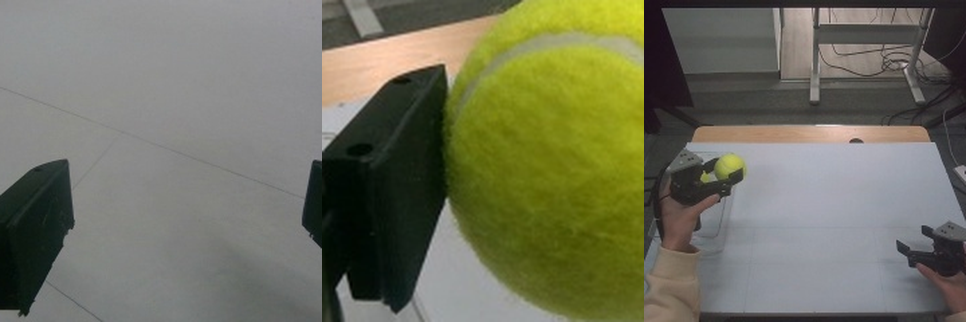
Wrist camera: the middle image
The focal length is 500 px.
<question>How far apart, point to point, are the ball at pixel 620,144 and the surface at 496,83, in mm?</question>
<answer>24 millimeters</answer>
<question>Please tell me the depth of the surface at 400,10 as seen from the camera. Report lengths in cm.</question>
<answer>181.6 centimeters</answer>
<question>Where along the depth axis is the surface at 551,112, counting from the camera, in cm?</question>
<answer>8.1 centimeters</answer>
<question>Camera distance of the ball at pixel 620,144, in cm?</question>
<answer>7.7 centimeters</answer>
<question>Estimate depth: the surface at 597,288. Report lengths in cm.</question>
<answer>8.8 centimeters</answer>
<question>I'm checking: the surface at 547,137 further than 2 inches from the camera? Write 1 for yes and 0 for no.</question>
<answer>1</answer>
